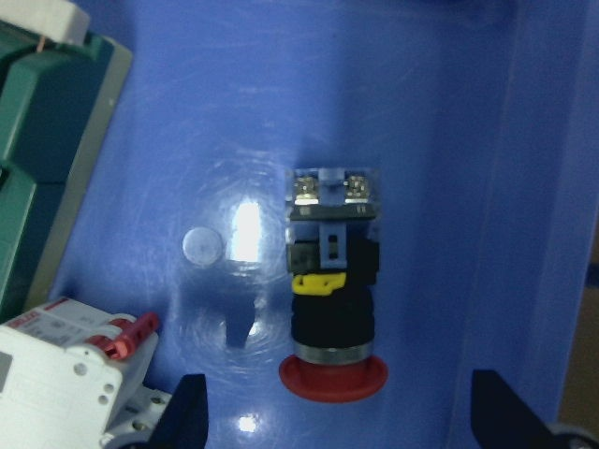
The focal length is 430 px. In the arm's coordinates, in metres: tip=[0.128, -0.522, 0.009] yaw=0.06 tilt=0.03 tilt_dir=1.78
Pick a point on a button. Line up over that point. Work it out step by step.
Button: pixel (333, 300)
Where the gripper would land: (335, 381)
Error right in the picture ≈ -0.001 m
Error up in the picture ≈ 0.035 m
Picture right, in the arm's axes = (cos(yaw), sin(yaw)) = (cos(0.06), sin(0.06)) = (0.998, 0.060)
Picture up, in the arm's axes = (-sin(yaw), cos(yaw)) = (-0.060, 0.998)
Move = error right × picture right + error up × picture up = -0.001 × (0.998, 0.060) + 0.035 × (-0.060, 0.998) = (-0.003, 0.035) m
Target = tip + move = (0.128, -0.522) + (-0.003, 0.035) = (0.125, -0.487) m
Distance to move = √((-0.003)² + 0.035²) = 0.035 m
Lined up to begin with (within 0.02 m)? 0.035 ≥ 0.02, so no
